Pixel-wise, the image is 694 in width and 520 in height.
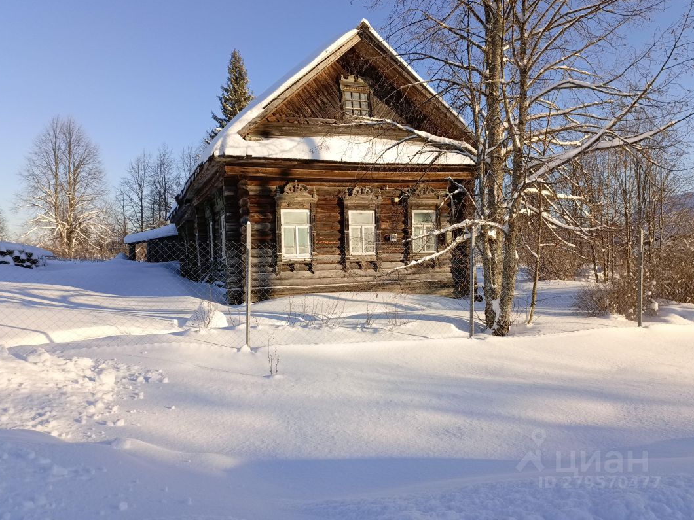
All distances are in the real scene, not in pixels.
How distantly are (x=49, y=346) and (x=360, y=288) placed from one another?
7.92 meters

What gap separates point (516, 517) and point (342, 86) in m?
12.6

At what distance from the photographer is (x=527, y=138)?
25.2 ft

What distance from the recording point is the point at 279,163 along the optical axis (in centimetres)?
1163

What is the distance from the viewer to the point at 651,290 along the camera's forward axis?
11.0 meters

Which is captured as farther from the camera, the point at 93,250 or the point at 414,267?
the point at 93,250

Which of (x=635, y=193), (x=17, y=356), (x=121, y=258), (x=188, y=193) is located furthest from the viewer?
(x=121, y=258)

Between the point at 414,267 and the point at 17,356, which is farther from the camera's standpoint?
the point at 414,267

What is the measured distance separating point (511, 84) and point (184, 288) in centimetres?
1098

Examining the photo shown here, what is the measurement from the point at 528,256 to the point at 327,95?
8.18 m

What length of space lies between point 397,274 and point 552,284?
838 cm

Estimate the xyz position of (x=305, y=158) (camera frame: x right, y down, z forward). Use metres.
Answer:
(-1.08, -2.64, 11.60)

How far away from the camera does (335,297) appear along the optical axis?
38.0ft

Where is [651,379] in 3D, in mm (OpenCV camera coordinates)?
(3824, 1506, 5516)

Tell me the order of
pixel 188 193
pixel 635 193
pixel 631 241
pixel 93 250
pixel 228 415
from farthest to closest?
1. pixel 93 250
2. pixel 635 193
3. pixel 188 193
4. pixel 631 241
5. pixel 228 415

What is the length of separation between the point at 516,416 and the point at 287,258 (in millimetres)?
8713

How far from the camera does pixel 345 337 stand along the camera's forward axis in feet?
23.3

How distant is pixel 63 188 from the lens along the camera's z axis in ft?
123

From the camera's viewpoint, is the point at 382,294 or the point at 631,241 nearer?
the point at 631,241

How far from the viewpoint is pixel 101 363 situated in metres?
5.33

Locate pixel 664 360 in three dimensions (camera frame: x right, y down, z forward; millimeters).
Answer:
(4669, 1480, 6438)

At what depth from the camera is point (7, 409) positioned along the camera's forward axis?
3.73 metres

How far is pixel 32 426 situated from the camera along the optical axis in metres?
3.51
